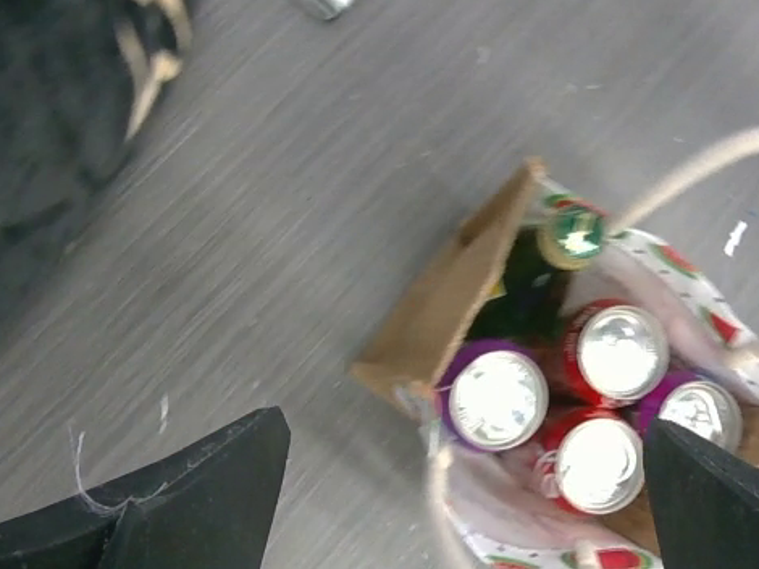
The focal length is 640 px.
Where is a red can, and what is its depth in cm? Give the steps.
Pixel: (611, 358)
Edge pixels: (565, 329), (655, 383)
Size in pixels = √((655 - 565)² + (383 - 329)²) = 105 px
Physical size ≈ 6.1 cm
Depth = focal length × physical size / size in pixels = 640 × 6.1 / 105 = 37.2 cm
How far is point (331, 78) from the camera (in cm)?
44.6
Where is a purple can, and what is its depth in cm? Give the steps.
Pixel: (493, 390)
Edge pixels: (464, 441), (524, 351)
Size in pixels = √((524 - 464)² + (441 - 351)²) = 108 px
Physical size ≈ 5.9 cm
Depth = focal length × physical size / size in pixels = 640 × 5.9 / 108 = 35.0 cm
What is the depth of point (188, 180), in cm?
42.4
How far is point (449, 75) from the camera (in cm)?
46.5
